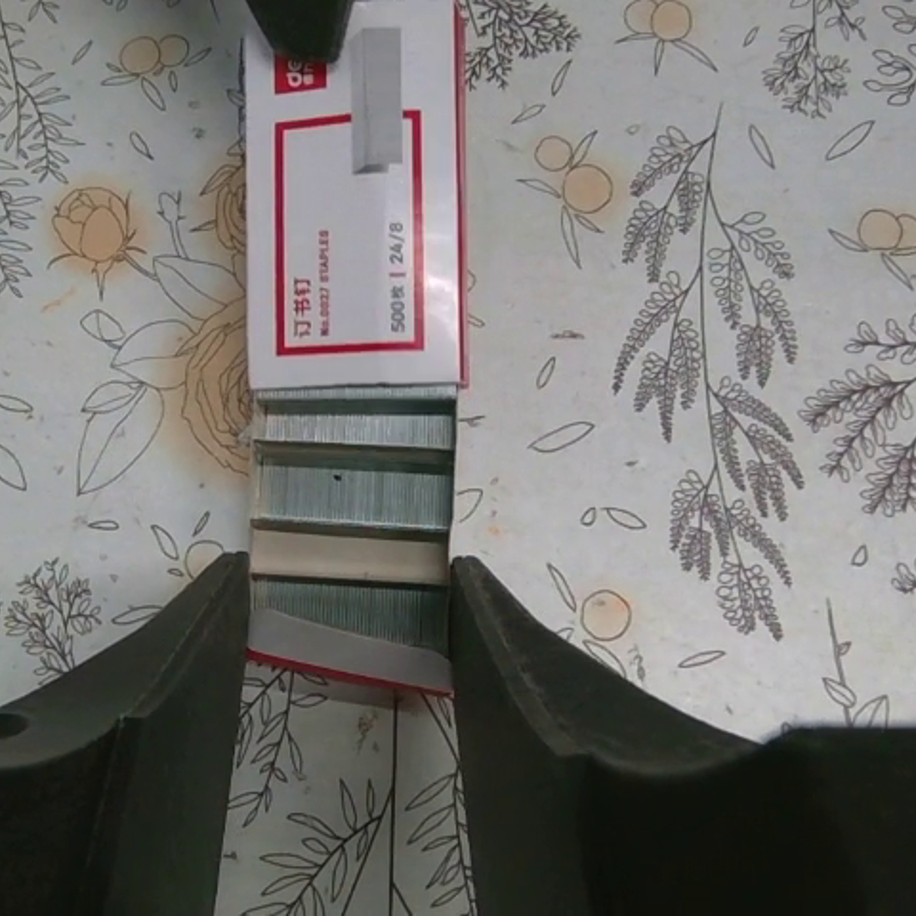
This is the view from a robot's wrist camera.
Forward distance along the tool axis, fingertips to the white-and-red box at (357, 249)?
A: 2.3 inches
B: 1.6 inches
B
